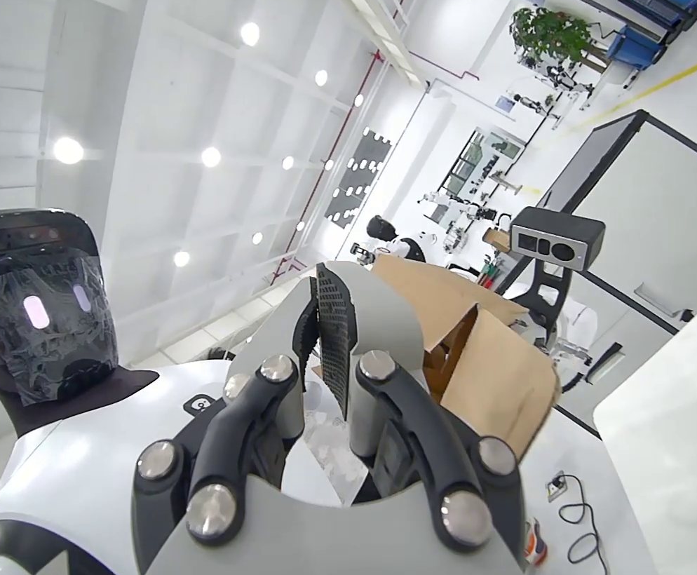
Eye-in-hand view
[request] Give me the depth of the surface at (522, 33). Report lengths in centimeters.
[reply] about 458.7 centimeters
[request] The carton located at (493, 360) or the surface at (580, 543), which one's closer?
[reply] the carton located at (493, 360)
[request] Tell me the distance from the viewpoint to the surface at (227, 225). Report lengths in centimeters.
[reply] about 541.4 centimeters
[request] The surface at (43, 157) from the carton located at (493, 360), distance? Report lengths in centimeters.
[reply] about 447.3 centimeters
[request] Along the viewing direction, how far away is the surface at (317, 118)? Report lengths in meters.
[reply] about 5.884 meters
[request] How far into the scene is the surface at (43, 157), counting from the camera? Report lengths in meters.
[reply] about 3.156 meters
